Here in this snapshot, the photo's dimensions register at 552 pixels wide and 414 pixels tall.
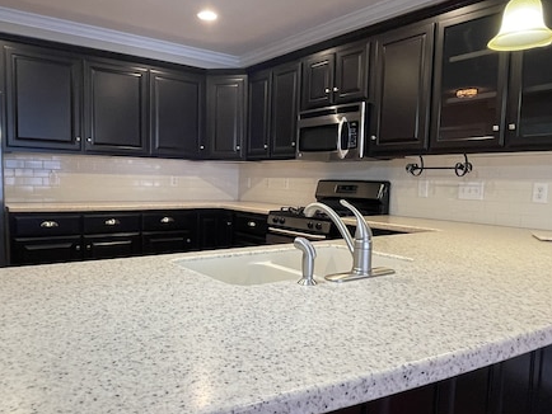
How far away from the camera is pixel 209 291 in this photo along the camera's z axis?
987 millimetres

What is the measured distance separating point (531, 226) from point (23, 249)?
3.29m

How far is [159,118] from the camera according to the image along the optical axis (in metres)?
3.99

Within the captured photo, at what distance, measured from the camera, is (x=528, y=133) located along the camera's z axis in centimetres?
230

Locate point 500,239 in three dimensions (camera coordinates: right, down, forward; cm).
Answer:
(102, 15, 203)

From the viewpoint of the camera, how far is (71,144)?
11.7 feet

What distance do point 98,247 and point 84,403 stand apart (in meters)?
3.08

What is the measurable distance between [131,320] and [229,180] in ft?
13.3

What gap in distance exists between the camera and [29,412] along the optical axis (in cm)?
45

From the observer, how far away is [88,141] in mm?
3630

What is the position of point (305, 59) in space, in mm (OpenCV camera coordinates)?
(237, -1183, 3583)

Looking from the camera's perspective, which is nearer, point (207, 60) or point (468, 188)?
point (468, 188)

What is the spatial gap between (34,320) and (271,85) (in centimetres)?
342

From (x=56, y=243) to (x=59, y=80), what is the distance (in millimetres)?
1299

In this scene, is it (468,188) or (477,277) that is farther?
(468,188)

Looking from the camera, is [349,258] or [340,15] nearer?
[349,258]

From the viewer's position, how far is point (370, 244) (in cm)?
120

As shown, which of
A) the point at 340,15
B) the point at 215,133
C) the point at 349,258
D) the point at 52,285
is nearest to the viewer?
the point at 52,285

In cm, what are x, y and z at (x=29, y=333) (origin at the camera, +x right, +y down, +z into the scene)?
(-39, 20, 69)

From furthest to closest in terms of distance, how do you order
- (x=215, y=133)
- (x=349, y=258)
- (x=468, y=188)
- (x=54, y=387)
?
(x=215, y=133) → (x=468, y=188) → (x=349, y=258) → (x=54, y=387)

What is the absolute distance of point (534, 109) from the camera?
2288 mm

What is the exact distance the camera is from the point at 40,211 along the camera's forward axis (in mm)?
3126

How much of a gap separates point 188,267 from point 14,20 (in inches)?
122
